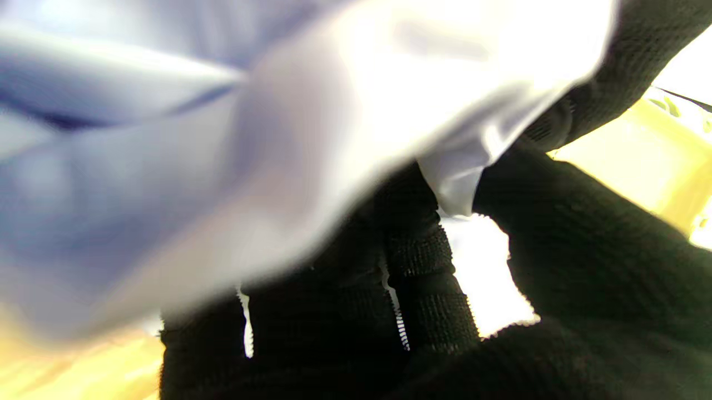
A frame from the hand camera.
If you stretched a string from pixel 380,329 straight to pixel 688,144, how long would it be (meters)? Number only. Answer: 0.683
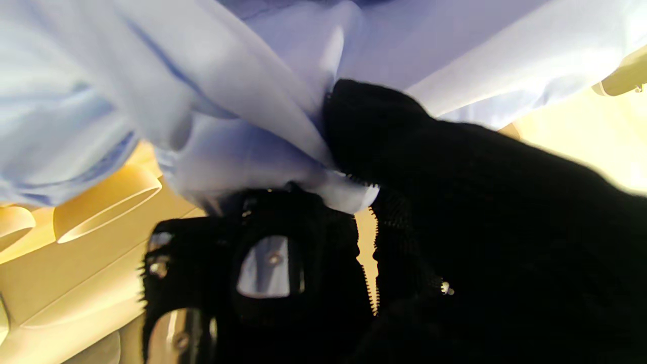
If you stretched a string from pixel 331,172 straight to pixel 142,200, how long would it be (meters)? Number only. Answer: 0.349
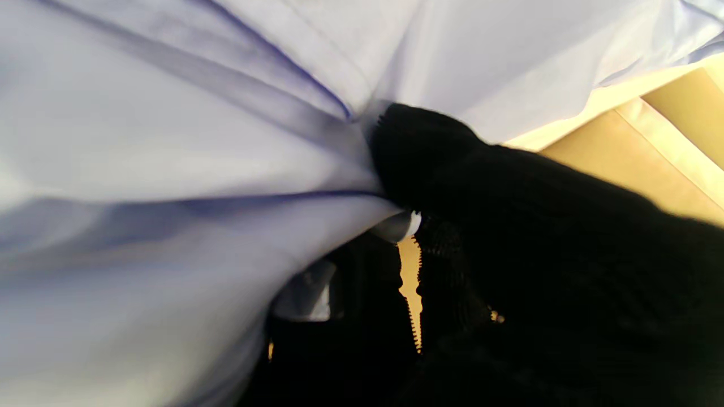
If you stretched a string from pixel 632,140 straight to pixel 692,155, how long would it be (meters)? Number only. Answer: 0.056
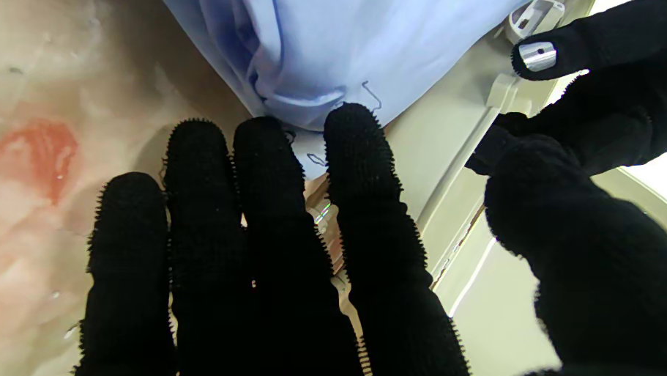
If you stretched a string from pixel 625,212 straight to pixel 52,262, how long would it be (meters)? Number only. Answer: 0.141
